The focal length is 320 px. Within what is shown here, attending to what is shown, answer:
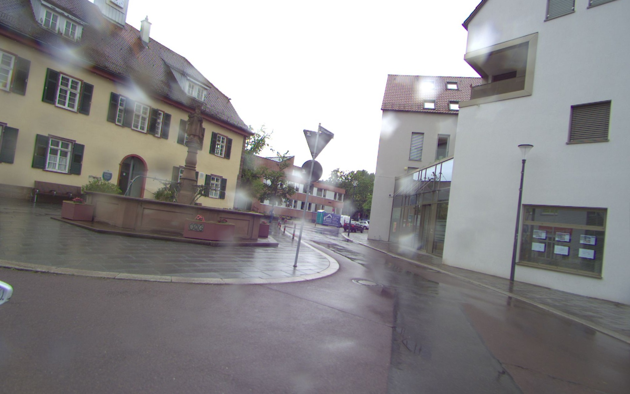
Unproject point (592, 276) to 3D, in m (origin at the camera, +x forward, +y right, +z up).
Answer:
(10.97, 9.35, -2.29)

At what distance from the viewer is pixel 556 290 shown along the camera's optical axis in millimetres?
11471

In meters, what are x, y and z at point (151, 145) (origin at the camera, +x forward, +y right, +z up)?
(20.00, -10.20, 3.59)

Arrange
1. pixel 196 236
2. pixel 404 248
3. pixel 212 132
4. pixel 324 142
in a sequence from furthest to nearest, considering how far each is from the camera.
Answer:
pixel 212 132
pixel 404 248
pixel 196 236
pixel 324 142

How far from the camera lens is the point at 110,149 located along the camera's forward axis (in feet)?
59.2

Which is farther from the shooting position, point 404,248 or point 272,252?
point 404,248

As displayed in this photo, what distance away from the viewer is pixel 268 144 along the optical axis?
125 ft

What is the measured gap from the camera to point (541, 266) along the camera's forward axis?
12248 mm

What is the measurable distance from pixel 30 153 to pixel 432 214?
20.7 meters

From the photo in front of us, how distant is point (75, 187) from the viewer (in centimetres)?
1658

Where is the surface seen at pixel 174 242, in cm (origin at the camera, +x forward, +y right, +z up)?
(907, -397, -99)

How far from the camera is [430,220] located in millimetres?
19452

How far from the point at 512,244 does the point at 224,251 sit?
36.2 feet

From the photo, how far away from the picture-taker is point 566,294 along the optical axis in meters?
11.4

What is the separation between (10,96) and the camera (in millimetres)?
14385

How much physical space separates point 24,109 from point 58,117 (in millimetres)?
1314

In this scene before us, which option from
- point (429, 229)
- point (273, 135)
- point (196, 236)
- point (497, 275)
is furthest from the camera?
point (273, 135)

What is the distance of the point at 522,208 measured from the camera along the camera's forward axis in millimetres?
12691

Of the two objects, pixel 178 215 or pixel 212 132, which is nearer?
pixel 178 215

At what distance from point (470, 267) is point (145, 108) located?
19.8 metres

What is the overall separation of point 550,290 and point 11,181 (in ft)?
74.7

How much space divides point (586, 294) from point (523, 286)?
181 centimetres

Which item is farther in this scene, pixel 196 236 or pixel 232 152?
pixel 232 152
